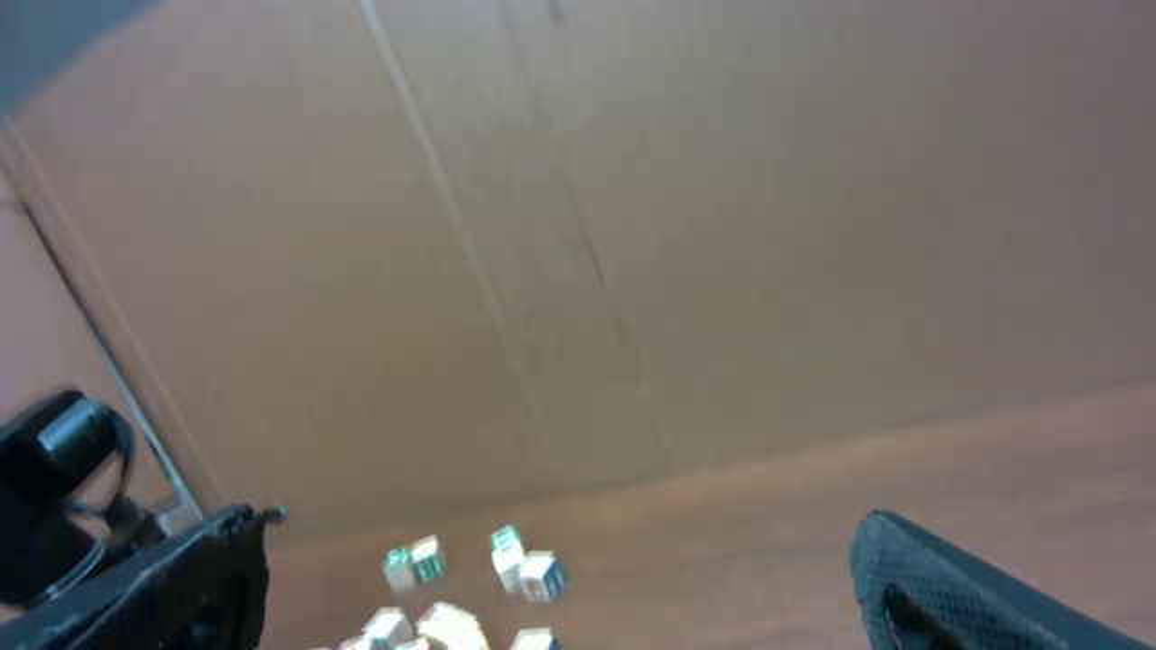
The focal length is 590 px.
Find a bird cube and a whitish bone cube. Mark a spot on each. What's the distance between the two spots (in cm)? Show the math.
Bird cube: pixel (544, 576), depth ≈ 55.3 cm
Whitish bone cube: pixel (391, 622), depth ≈ 56.9 cm
Gap across the image ≈ 16.0 cm
Depth gap = 56.9 − 55.3 = 1.6 cm
Distance = √(gap across the image² + depth gap²) = √(16.0² + 1.6²) = 16.1 cm
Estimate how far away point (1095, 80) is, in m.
0.482
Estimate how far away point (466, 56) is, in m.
0.617
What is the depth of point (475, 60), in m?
0.616
